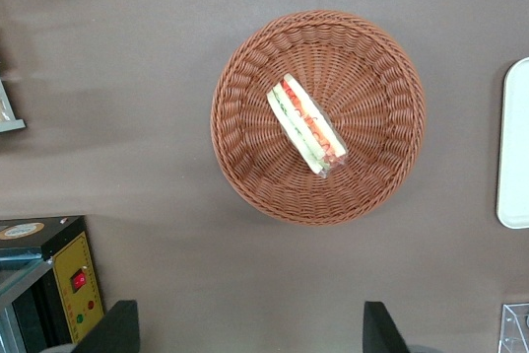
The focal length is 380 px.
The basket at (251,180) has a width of 28.9 cm.
